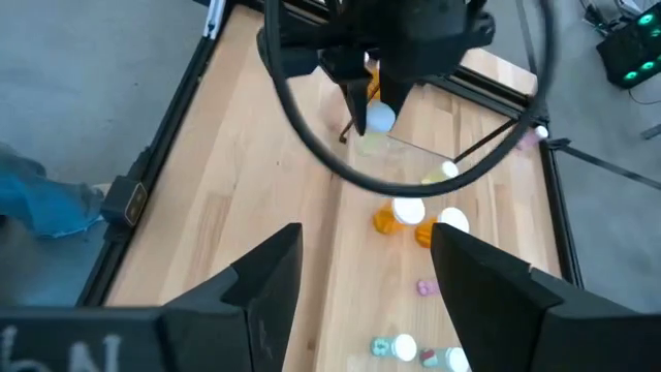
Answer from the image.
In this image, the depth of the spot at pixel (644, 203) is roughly 2.38 m.
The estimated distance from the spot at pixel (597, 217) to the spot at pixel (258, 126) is 2.45 m.
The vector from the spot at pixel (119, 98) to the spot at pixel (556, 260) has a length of 1.49 m.
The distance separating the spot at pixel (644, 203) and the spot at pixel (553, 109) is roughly 0.93 m.
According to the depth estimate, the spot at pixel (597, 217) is 2.12 m from the camera.
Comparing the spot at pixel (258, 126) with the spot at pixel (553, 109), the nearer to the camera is the spot at pixel (258, 126).
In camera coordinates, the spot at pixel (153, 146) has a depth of 0.45 m.
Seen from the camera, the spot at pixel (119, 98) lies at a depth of 1.28 m.
